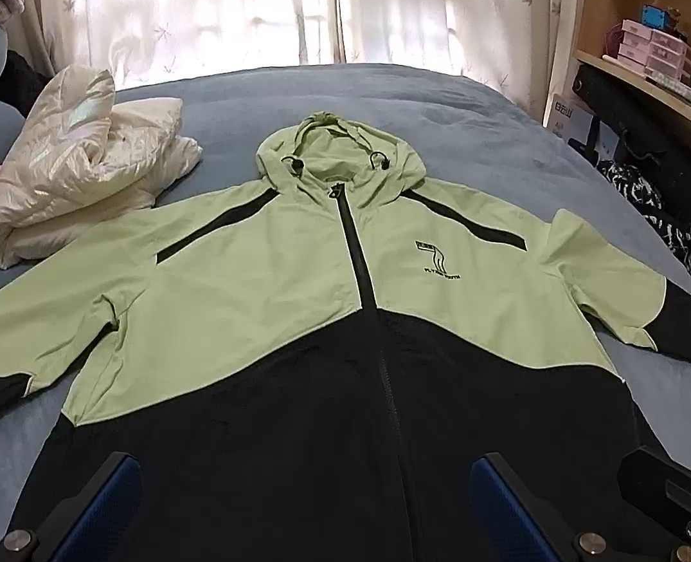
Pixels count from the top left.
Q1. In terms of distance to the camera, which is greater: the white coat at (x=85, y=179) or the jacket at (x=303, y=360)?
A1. My answer is the white coat.

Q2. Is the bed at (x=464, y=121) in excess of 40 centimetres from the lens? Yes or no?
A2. yes

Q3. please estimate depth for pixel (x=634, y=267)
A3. I'd say 50.3 centimetres.

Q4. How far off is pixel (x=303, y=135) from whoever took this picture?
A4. Maybe 65.1 centimetres.

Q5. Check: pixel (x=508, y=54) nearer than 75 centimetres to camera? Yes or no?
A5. no

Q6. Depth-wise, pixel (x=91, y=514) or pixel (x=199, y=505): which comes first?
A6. Pixel (x=91, y=514) is nearer.

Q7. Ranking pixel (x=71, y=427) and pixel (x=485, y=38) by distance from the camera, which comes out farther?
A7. Pixel (x=485, y=38) sits farther back.

